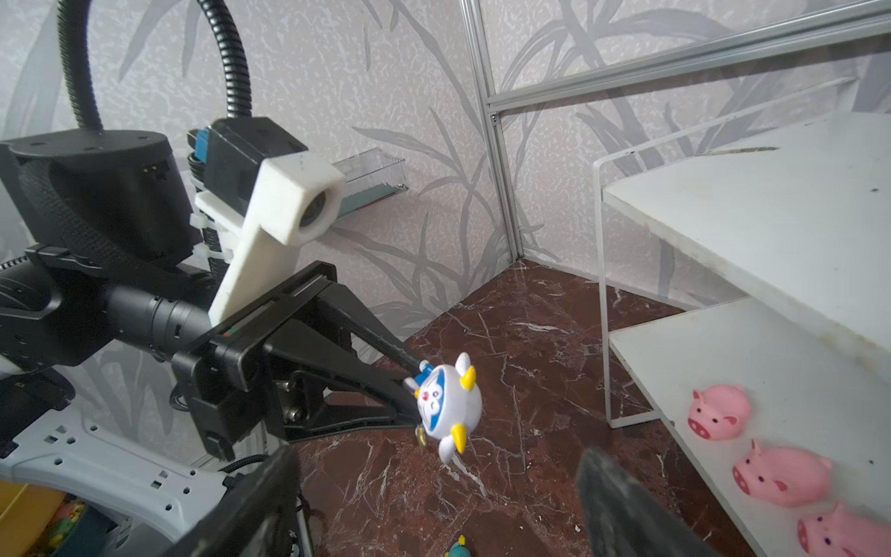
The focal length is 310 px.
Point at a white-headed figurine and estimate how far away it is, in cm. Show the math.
Pixel: (447, 393)
Endpoints: (421, 418), (480, 393)
Size in the image = sqrt((480 - 421)**2 + (418 - 393)**2) = 64 px
True size ~ 2.7 cm
Depth = focal length * true size / size in the image = 310 * 2.7 / 64 = 13.1 cm
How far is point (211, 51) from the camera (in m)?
0.51
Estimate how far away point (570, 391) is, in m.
0.52
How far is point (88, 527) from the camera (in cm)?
53.7
